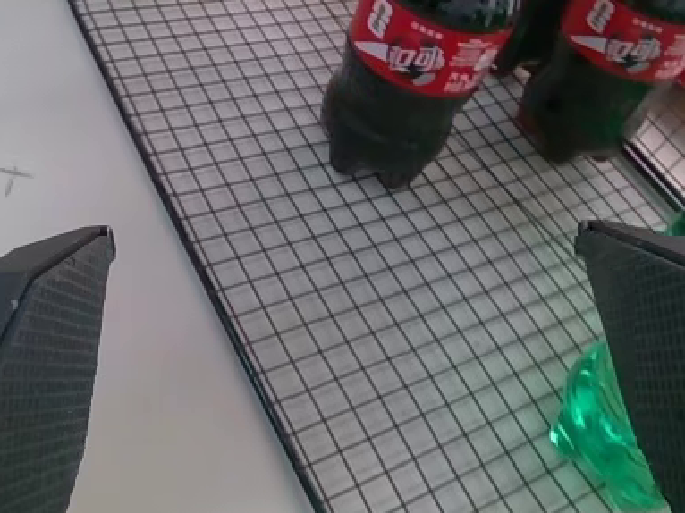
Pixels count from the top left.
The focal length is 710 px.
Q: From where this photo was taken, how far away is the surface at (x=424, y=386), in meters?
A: 0.285
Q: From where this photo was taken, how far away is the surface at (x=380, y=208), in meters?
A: 0.333
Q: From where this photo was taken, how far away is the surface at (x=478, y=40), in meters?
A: 0.269
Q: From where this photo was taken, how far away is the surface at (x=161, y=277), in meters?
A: 0.275
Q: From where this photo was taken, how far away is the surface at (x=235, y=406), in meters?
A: 0.255
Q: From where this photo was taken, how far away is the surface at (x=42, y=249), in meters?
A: 0.083
